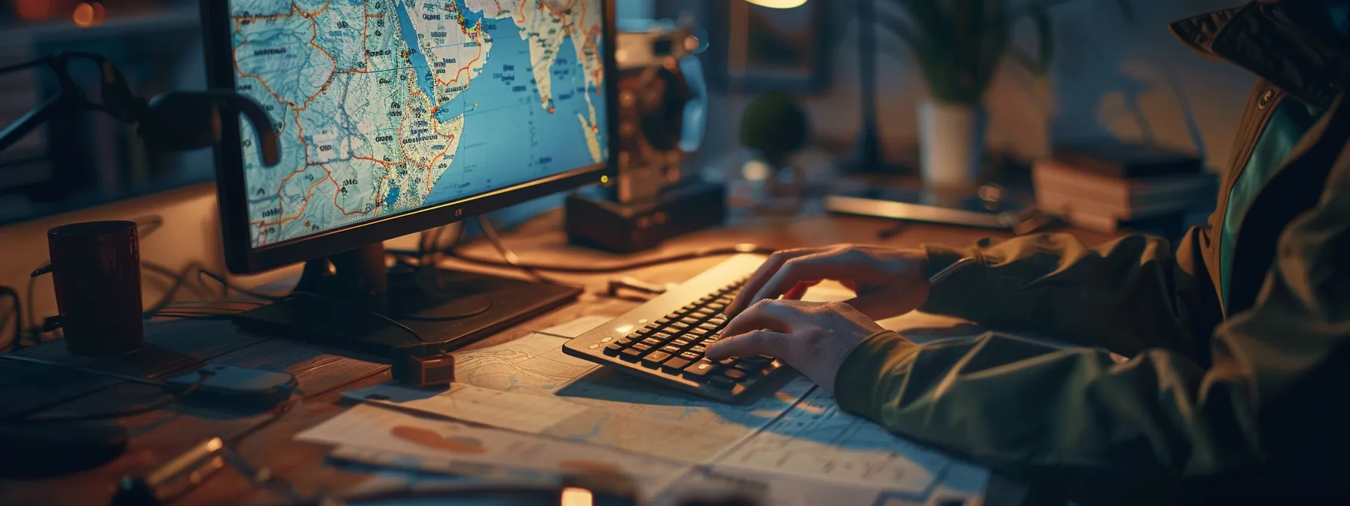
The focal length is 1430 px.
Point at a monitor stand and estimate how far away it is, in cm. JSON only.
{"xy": [402, 300], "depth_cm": 133.7}
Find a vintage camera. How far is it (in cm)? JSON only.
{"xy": [651, 144], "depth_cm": 177.2}
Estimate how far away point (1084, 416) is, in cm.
99.9
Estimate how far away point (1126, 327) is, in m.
1.295
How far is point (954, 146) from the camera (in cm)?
195.0
